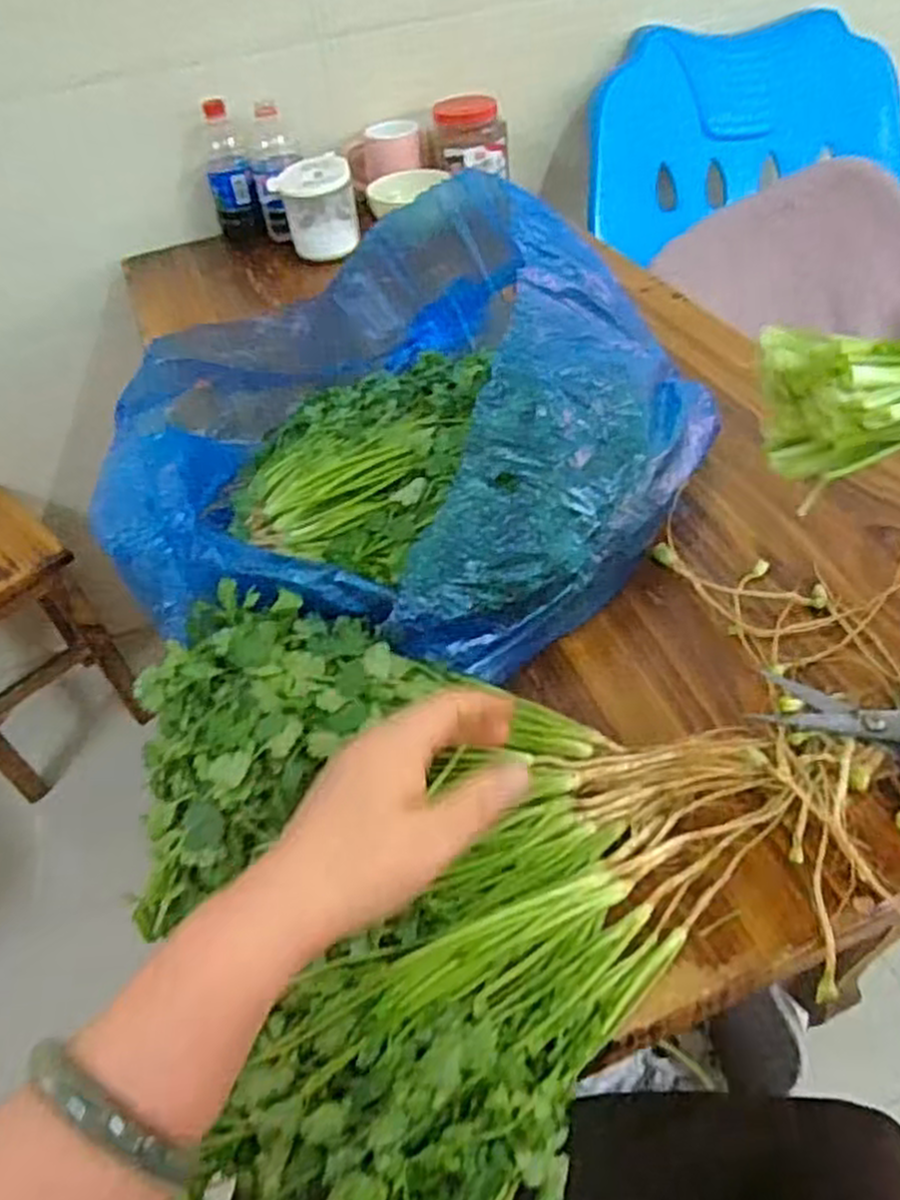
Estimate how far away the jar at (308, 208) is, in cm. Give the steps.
Edge pixels: (299, 160), (343, 259)
Actual size ≈ 14.2 cm
Apparent size = √((343 − 299)² + (259 − 160)²) = 108 px
Focal length ≈ 800 px
Distance from the camera = focal length × actual size ÷ apparent size = 800 × 14.2 ÷ 108 = 105.2 cm
